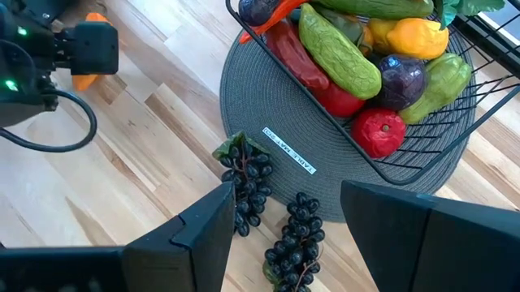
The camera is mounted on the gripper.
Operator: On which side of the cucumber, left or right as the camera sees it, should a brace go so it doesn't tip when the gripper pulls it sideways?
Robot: left
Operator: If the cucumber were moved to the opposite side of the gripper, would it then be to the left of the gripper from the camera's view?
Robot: yes
